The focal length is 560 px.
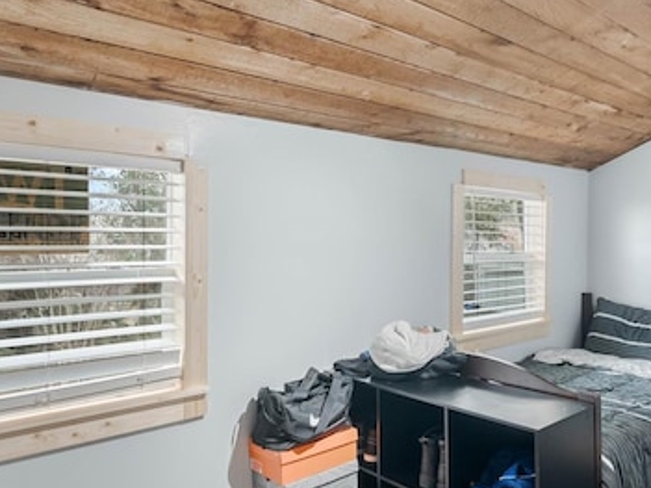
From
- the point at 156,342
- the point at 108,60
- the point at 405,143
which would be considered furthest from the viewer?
the point at 405,143

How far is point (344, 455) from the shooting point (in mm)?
2361

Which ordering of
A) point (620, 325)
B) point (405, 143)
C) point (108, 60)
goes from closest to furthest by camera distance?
point (108, 60) → point (405, 143) → point (620, 325)

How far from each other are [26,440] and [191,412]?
1.85ft

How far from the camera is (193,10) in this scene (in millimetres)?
1807

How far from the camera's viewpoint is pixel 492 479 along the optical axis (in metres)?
2.14

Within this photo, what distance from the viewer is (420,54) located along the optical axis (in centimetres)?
226

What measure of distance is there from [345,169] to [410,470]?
1.44 m

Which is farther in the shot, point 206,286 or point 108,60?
point 206,286

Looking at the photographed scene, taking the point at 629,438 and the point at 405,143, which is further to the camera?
the point at 405,143

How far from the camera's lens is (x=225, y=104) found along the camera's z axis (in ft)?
7.67

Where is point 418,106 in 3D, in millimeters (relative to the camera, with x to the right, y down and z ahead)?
(456, -665, 2660)

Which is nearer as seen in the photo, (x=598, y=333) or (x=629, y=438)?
(x=629, y=438)

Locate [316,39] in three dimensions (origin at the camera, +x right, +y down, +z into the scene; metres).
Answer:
(-0.03, -0.75, 2.06)

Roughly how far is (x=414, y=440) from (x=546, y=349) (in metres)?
1.78

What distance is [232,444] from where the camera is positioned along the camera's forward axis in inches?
95.0

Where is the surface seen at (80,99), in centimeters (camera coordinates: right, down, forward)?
(-85, -51, 205)

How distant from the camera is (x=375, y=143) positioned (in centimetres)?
290

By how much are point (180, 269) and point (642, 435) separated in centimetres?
210

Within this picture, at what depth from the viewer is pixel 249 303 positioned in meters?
2.46

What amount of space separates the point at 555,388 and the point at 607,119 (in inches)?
79.0

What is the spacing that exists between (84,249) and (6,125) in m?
0.48

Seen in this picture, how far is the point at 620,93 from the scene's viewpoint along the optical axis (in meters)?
3.01
